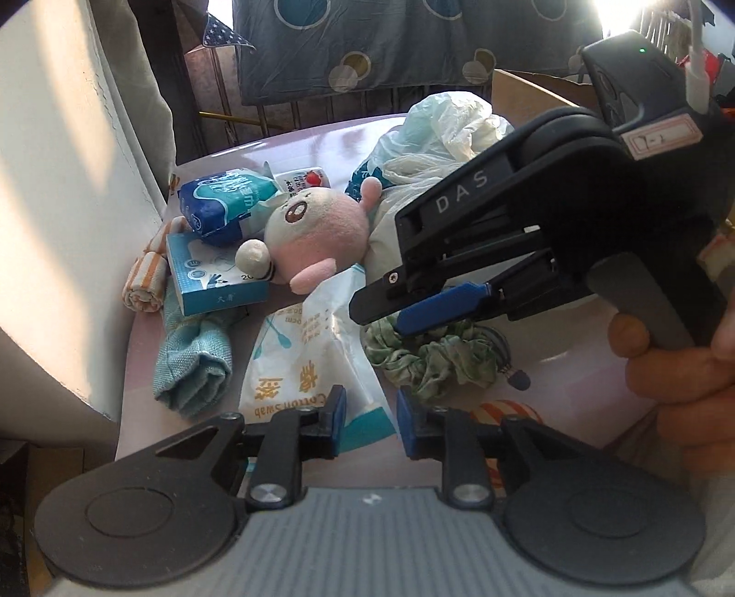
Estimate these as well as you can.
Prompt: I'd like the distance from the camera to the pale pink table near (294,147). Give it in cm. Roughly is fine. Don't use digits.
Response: forty-seven centimetres

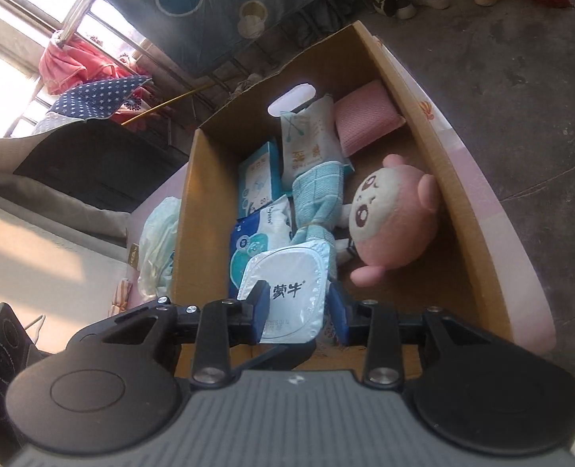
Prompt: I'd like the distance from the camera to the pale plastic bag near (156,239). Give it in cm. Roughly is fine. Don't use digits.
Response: forty-two centimetres

